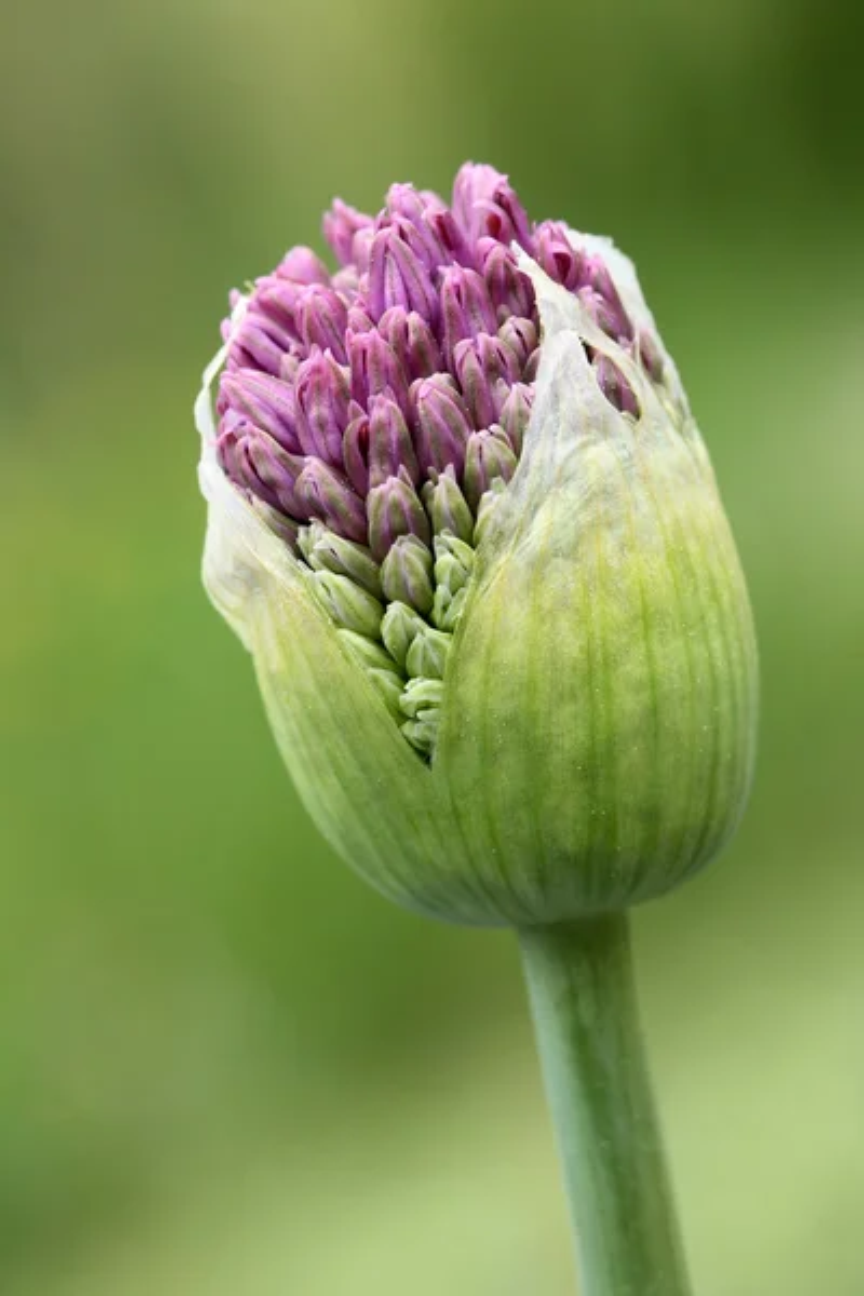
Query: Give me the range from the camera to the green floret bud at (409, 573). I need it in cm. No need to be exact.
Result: about 14cm
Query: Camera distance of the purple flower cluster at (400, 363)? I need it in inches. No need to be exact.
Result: about 6in
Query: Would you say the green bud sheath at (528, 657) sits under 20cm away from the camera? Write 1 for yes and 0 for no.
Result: 1
